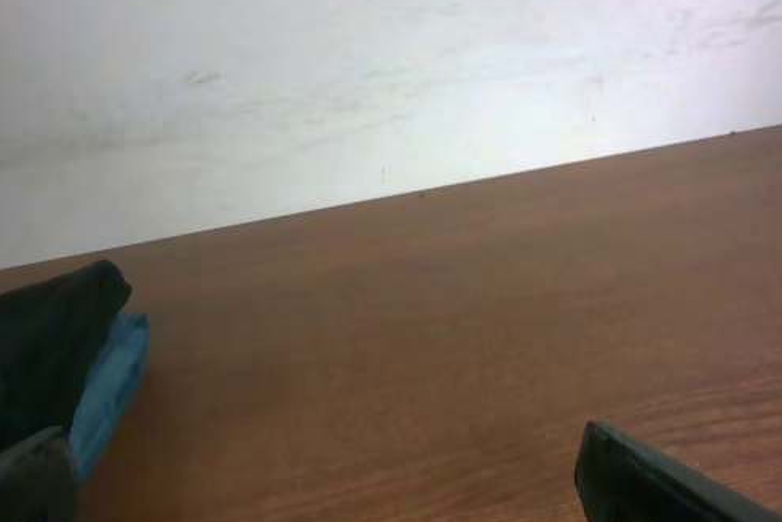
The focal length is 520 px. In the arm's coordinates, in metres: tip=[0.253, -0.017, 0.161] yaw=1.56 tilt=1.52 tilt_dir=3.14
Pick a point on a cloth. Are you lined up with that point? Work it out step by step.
Cloth: pixel (117, 369)
Where the gripper would land if lowered straight down: below the picture
Error right in the picture ≈ -0.170 m
Error up in the picture ≈ 0.218 m
Picture right, in the arm's axes = (cos(yaw), sin(yaw)) = (cos(1.56), sin(1.56)) = (0.011, 1.000)
Picture up, in the arm's axes = (-sin(yaw), cos(yaw)) = (-1.000, 0.011)
Move = error right × picture right + error up × picture up = -0.170 × (0.011, 1.000) + 0.218 × (-1.000, 0.011) = (-0.220, -0.168) m
Target = tip + move = (0.253, -0.017) + (-0.220, -0.168) = (0.033, -0.185) m
Distance to move = √((-0.220)² + (-0.168)²) = 0.277 m
Lined up (within 0.02 m)? 0.277 ≥ 0.02, so no
